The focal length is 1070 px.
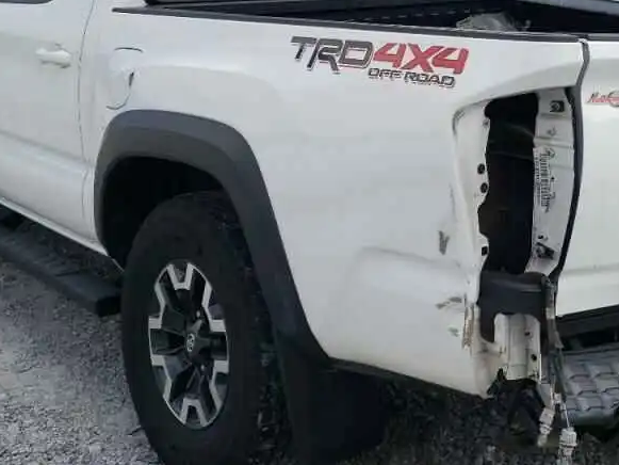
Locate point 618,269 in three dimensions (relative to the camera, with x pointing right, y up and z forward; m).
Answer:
(0.74, -0.09, 2.53)

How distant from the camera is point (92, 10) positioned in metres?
3.74

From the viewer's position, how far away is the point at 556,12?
423cm

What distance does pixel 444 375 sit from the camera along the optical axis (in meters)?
2.54

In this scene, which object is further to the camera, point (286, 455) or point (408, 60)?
point (286, 455)

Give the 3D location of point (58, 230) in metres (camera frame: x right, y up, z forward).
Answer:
(-0.98, 0.01, 4.26)

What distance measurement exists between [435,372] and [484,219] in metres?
0.38

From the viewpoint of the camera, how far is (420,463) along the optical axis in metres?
3.53

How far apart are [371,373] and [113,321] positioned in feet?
7.93

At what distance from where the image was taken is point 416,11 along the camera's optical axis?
4264 mm

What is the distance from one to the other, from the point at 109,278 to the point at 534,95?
2180 millimetres

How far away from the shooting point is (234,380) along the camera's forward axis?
3084mm

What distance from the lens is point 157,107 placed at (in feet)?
10.9

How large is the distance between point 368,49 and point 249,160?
52cm

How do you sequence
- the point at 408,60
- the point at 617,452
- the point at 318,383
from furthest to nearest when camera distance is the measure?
the point at 617,452 > the point at 318,383 > the point at 408,60

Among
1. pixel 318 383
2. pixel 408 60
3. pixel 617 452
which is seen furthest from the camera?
pixel 617 452

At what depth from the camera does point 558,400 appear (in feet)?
7.95

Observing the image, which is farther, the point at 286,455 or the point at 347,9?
the point at 347,9

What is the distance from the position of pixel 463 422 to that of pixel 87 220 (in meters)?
1.50

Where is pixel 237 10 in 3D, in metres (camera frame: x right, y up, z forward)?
(-0.26, 0.79, 3.79)

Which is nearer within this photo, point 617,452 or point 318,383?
point 318,383

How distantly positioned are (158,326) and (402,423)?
951mm

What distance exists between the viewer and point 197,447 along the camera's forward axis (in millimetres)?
3270
